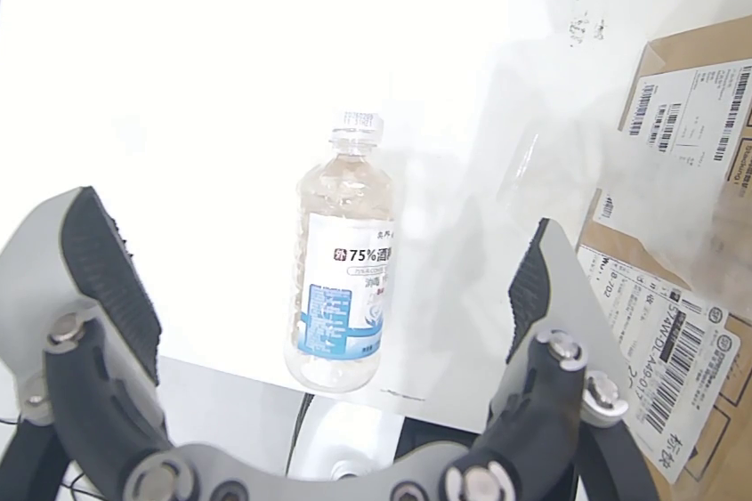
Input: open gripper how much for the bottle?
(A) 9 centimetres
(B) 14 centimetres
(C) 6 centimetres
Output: C
